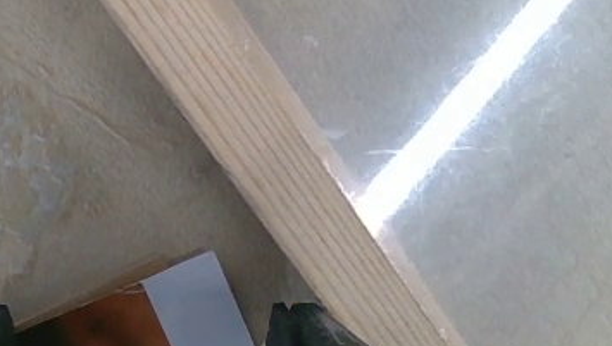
less depth (the spot at x=483, y=102 vs the spot at x=256, y=129) ... spot at x=256, y=129
depth to the spot at x=126, y=59 (m) ... 0.141
viewer distance to the spot at x=412, y=11 (m) ... 0.153
the spot at x=583, y=102 camera distance (m) ... 0.166
